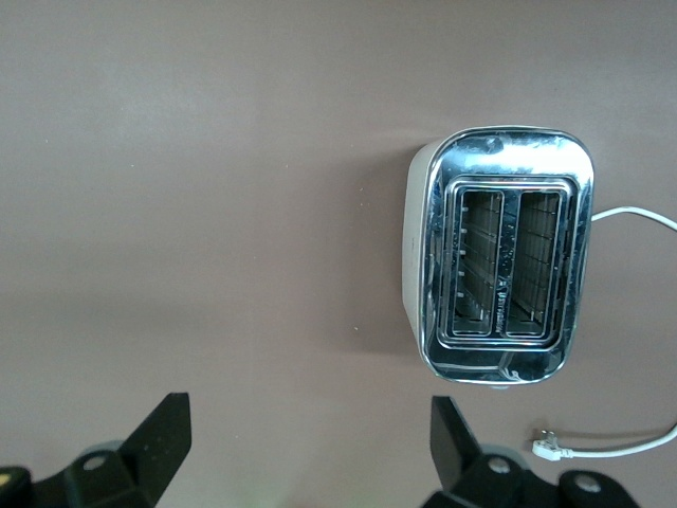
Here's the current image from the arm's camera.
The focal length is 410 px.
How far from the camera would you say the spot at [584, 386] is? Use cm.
About 59.2 centimeters.

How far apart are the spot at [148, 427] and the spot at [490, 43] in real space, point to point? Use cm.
About 56.1 centimeters.

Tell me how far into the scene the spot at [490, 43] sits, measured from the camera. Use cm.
About 51.3 centimeters.

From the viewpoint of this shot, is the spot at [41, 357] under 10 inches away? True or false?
False.

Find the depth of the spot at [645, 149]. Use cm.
About 52.8 centimeters.

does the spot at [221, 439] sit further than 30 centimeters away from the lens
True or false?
True.

